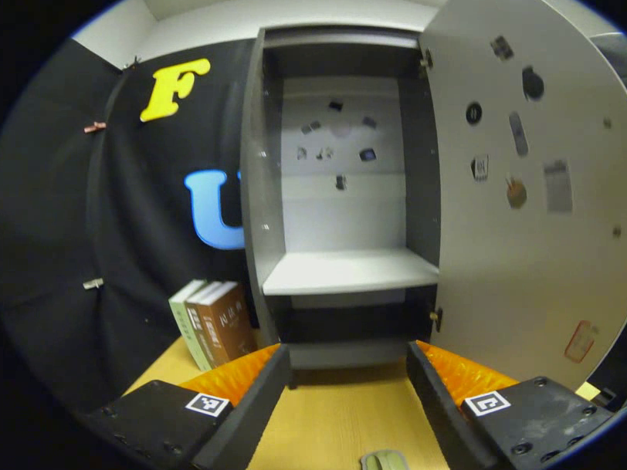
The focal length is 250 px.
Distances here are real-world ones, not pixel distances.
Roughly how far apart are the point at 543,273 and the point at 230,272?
0.92 m

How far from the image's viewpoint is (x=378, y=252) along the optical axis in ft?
2.19

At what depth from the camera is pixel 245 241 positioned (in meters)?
0.43

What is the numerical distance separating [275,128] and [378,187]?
0.34 metres

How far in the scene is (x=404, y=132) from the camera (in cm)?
62.3

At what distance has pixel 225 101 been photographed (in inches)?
31.93

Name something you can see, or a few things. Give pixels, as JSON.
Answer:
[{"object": "table", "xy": [333, 429]}]

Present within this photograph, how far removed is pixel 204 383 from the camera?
0.302 ft

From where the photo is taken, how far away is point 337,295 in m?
0.71

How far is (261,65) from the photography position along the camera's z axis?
1.284 feet

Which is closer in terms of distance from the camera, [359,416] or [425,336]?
[359,416]

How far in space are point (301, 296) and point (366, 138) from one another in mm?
563

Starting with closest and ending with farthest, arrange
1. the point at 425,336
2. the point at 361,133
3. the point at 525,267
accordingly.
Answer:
the point at 525,267, the point at 425,336, the point at 361,133

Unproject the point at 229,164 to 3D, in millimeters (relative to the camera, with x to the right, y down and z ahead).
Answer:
(-318, -291, 850)

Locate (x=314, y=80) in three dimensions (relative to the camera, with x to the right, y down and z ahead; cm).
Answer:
(-1.5, -53.7, 62.3)

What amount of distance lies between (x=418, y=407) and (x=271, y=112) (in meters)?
0.84

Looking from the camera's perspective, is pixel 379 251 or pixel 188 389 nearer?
pixel 188 389

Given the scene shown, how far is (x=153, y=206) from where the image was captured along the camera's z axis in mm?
844
